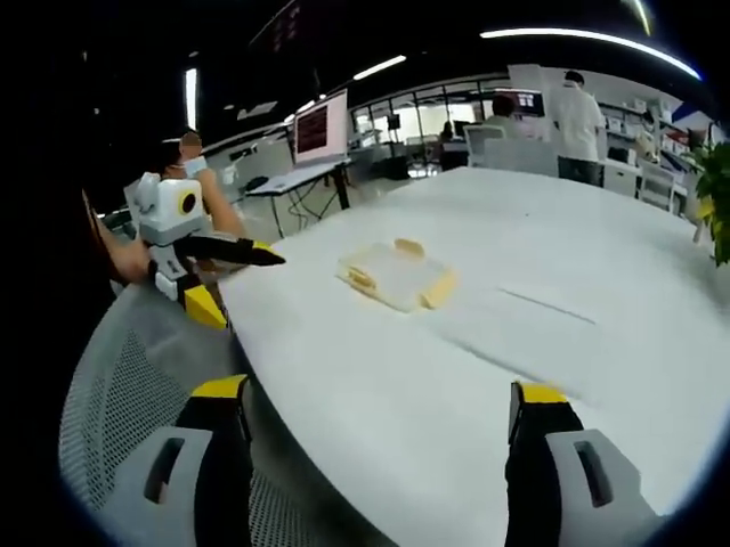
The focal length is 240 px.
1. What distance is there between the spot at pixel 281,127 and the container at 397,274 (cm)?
580.7 cm.
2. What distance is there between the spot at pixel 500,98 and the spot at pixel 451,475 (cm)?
278.1 cm.
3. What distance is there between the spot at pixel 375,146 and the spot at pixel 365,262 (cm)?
527.1 cm.
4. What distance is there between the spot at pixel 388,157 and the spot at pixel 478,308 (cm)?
520.1 cm.
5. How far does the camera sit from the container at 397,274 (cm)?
35.9 cm.
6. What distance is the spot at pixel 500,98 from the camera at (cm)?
168.4 cm.
